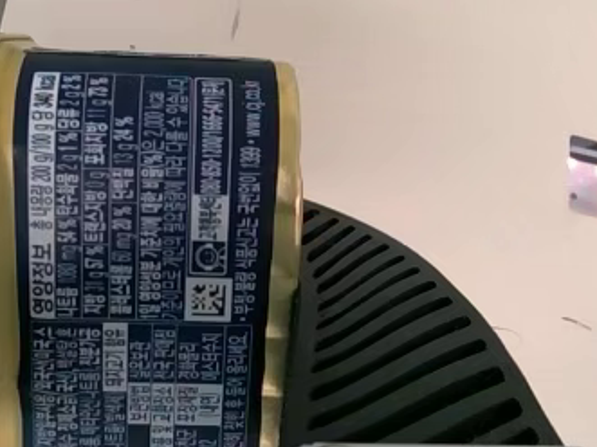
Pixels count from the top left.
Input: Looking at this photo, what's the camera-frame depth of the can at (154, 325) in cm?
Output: 10cm.
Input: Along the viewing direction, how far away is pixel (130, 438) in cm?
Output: 11cm.
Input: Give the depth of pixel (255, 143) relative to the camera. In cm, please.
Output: 10cm.
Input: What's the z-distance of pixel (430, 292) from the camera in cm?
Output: 11cm.
